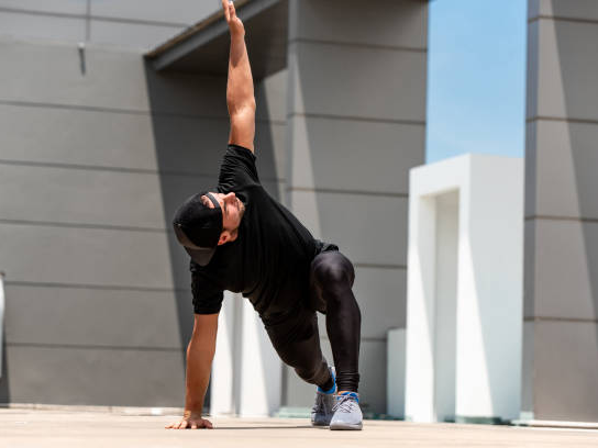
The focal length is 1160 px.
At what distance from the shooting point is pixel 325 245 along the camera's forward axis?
16.9 feet

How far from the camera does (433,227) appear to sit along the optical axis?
11.6 m

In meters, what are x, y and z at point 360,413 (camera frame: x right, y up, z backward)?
(0.25, -0.77, -4.71)

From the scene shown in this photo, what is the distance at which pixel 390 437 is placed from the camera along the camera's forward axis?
14.0 feet

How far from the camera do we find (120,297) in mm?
15467

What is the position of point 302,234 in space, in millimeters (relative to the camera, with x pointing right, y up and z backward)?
(17, -46, -5063)

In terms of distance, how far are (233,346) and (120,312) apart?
9.18ft

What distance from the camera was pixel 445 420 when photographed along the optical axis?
1128 cm

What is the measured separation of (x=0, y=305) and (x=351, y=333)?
10.7 meters

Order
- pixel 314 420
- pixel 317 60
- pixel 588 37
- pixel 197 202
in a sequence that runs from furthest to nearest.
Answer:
1. pixel 317 60
2. pixel 588 37
3. pixel 314 420
4. pixel 197 202

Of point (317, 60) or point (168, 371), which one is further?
point (168, 371)

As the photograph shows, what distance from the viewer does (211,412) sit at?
1373cm

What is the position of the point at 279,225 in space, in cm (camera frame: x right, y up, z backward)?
(-8, -1, -495)

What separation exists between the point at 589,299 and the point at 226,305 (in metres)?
5.14

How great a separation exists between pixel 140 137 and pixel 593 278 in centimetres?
814

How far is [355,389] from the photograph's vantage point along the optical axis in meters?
4.74

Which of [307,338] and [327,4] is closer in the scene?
[307,338]

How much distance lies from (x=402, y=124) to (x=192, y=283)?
25.0ft

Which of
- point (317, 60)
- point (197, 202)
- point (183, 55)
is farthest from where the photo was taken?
point (183, 55)

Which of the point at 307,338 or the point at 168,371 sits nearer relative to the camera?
the point at 307,338

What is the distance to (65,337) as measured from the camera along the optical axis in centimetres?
1520

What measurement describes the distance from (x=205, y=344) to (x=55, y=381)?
10.6 meters

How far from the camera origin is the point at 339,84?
11886mm
